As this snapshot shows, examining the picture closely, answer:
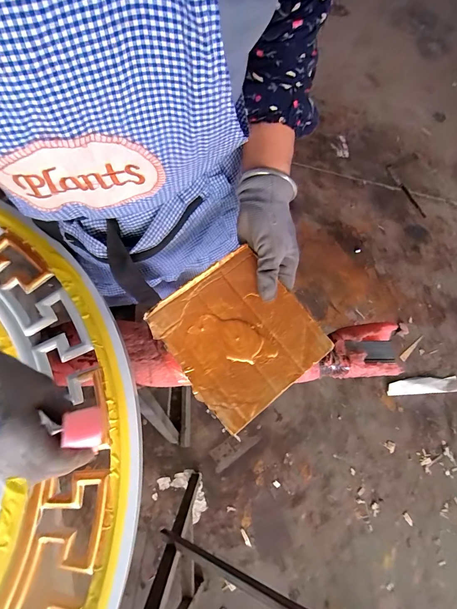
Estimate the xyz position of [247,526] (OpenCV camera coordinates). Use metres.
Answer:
(0.067, 0.797, 1.108)

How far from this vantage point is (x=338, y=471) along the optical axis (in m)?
1.18

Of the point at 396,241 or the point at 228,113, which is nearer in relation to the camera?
the point at 228,113

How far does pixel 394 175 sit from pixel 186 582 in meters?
1.90

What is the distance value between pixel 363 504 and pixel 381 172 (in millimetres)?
1587

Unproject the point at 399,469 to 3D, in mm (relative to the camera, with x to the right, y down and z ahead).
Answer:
(689, 664, 1241)

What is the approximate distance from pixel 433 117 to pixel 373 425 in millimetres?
1832

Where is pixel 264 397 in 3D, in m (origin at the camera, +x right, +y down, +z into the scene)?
(0.039, 0.099, 0.330)

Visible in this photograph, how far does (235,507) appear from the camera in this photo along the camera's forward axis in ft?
3.65

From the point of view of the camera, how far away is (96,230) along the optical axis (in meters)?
0.37

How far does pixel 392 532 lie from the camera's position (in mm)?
1157

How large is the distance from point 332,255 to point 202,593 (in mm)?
1432

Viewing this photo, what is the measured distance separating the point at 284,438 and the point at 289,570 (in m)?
0.44

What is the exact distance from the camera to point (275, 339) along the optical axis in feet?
1.14

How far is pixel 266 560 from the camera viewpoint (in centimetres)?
104.8

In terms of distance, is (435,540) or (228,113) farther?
(435,540)

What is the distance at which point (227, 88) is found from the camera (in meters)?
0.19

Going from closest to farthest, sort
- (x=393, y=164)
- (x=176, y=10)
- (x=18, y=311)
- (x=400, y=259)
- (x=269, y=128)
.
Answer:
(x=176, y=10), (x=269, y=128), (x=18, y=311), (x=400, y=259), (x=393, y=164)

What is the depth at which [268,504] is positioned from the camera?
3.700 feet

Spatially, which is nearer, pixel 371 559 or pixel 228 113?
pixel 228 113

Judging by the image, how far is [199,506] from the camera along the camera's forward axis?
1.11 m

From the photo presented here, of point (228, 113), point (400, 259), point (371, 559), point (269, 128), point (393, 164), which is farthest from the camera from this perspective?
point (393, 164)

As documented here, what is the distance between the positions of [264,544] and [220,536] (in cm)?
15.5
